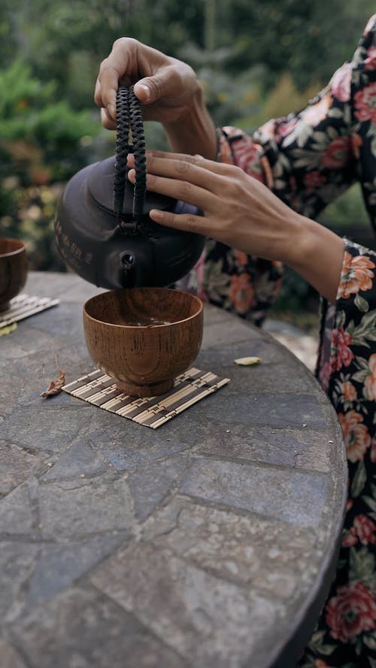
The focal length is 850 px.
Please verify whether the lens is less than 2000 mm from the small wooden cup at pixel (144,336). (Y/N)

Y.

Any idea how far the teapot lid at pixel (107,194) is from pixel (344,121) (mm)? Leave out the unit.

401

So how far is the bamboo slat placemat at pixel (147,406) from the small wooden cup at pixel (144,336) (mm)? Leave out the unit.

81

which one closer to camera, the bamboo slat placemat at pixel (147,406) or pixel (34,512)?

pixel (34,512)

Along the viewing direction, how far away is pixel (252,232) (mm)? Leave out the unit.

888

